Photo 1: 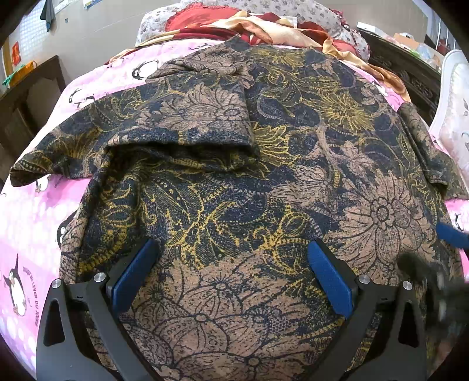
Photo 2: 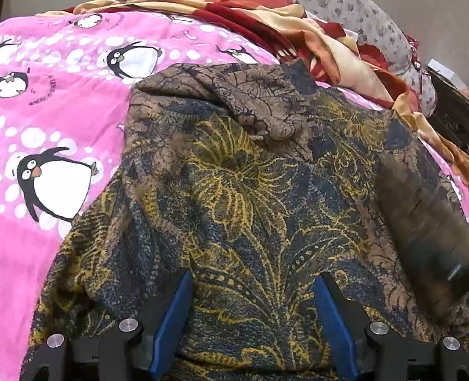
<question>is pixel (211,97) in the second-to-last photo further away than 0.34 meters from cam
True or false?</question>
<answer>False.</answer>
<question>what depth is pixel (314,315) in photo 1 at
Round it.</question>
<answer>Pixel (314,315) in photo 1 appears at a camera distance of 0.07 meters.</answer>
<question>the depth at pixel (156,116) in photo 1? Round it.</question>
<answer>From the lens, pixel (156,116) in photo 1 is about 0.12 meters away.</answer>
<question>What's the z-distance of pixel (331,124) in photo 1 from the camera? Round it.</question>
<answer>The depth of pixel (331,124) in photo 1 is 0.15 meters.</answer>
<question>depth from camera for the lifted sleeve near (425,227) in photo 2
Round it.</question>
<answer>The lifted sleeve near (425,227) in photo 2 has a depth from the camera of 0.14 meters.</answer>
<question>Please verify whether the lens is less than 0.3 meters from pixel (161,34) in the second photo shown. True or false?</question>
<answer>True.</answer>
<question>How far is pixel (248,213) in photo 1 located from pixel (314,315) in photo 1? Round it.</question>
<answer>Taking depth into account, pixel (248,213) in photo 1 and pixel (314,315) in photo 1 are 0.07 meters apart.</answer>
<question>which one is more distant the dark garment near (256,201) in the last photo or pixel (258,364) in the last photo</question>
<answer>Between the dark garment near (256,201) in the last photo and pixel (258,364) in the last photo, the one lying at greater depth is the dark garment near (256,201) in the last photo.</answer>
